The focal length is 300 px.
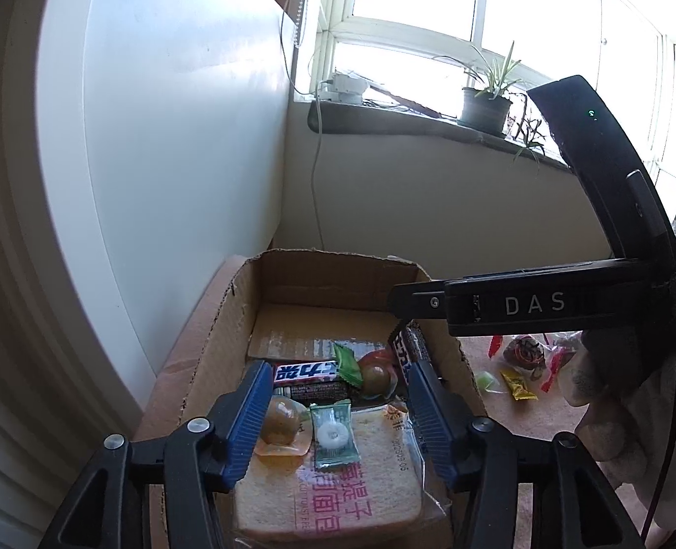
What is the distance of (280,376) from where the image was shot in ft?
0.706

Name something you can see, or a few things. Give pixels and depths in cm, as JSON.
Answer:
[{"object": "green mint candy", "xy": [333, 434], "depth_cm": 15.8}, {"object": "bagged toast slice", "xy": [336, 498], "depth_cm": 12.5}, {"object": "yellow candy", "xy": [519, 384], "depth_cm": 24.1}, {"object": "plant", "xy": [487, 105], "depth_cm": 63.3}, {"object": "cardboard box", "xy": [326, 266], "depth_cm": 29.7}]

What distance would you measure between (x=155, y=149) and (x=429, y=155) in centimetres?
64.8

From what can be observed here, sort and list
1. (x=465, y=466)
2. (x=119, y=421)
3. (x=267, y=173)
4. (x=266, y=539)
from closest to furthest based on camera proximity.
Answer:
(x=465, y=466) → (x=266, y=539) → (x=119, y=421) → (x=267, y=173)

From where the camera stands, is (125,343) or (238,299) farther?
(238,299)

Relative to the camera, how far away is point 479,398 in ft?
0.534

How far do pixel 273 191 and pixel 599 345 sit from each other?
2.147ft

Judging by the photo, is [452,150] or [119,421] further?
[452,150]

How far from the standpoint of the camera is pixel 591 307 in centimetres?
7.0

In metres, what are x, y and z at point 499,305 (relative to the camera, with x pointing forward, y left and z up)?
(0.094, -0.056, -0.010)

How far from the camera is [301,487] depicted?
129 millimetres

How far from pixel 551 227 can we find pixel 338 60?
1.151 meters

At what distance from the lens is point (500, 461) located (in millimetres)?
57

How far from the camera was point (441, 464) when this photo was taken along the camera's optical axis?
0.071 m

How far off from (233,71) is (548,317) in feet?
1.285

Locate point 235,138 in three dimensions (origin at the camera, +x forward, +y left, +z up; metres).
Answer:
(0.364, 0.138, 0.185)

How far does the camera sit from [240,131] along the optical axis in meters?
0.373

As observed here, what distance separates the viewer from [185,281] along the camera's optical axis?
28.1 cm
